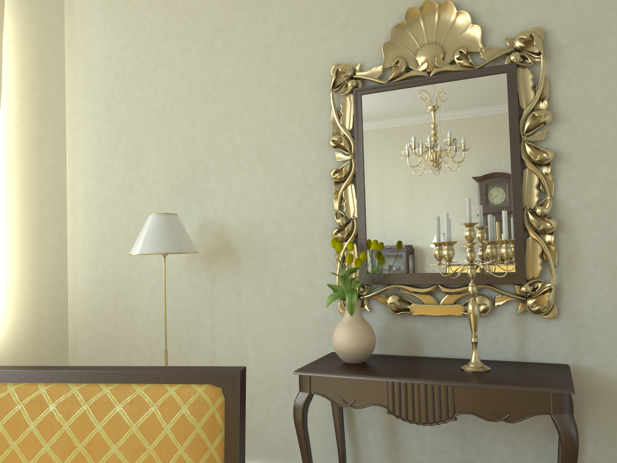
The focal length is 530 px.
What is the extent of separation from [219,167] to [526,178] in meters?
1.74

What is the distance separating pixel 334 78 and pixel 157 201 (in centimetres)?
140

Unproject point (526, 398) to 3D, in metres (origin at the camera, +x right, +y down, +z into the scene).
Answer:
(0.83, 0.64, 2.04)

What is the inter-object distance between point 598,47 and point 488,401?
1.66 meters

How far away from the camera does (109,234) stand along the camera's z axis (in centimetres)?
360

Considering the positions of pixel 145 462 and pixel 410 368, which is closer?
pixel 145 462

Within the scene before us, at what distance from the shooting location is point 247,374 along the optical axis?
3.14 meters

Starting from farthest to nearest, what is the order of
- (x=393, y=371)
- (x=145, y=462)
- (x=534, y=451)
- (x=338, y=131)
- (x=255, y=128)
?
(x=255, y=128), (x=338, y=131), (x=534, y=451), (x=393, y=371), (x=145, y=462)

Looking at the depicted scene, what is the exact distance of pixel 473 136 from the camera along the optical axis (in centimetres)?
260

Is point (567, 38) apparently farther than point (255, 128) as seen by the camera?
No

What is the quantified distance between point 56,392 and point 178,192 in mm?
2417

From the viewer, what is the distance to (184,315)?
3338 mm

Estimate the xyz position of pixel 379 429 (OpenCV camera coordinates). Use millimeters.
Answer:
(376, 1041, 2811)

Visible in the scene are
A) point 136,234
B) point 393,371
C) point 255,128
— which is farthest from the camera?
point 136,234

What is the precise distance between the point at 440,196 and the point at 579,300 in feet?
2.60

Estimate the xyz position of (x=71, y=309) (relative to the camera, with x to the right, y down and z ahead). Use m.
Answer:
(-1.65, 0.54, 3.73)

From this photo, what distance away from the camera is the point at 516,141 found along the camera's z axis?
8.26 feet

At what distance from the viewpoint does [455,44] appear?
2681mm

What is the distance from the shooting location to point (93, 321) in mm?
3645

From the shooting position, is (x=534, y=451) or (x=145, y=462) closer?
(x=145, y=462)

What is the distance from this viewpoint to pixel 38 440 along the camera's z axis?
102cm

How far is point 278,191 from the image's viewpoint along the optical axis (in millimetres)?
3089

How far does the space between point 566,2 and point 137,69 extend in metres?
2.56
